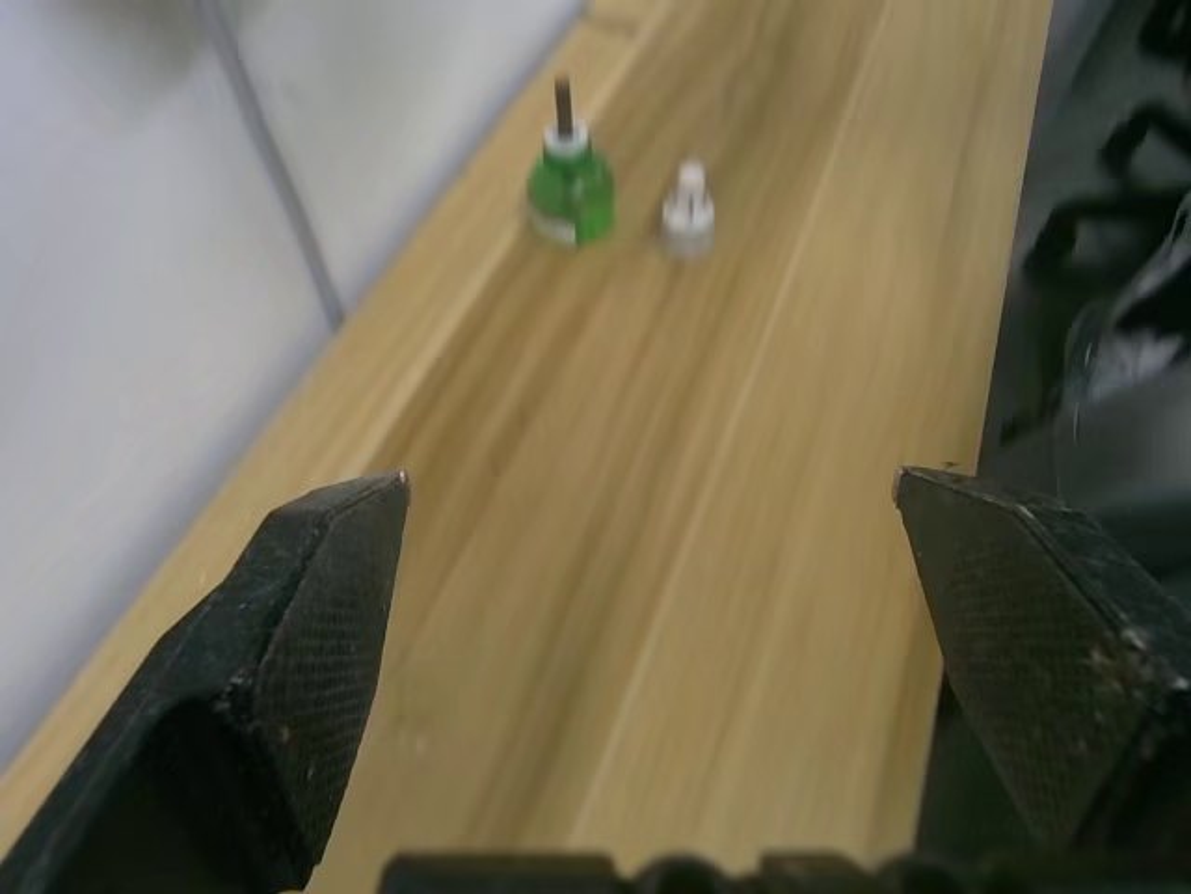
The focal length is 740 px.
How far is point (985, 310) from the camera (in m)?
0.336
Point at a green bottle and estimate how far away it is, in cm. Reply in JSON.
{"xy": [572, 190], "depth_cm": 34.9}
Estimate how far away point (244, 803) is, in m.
0.064
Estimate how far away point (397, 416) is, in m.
0.331
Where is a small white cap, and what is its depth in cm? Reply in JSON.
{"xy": [689, 213], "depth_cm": 35.1}
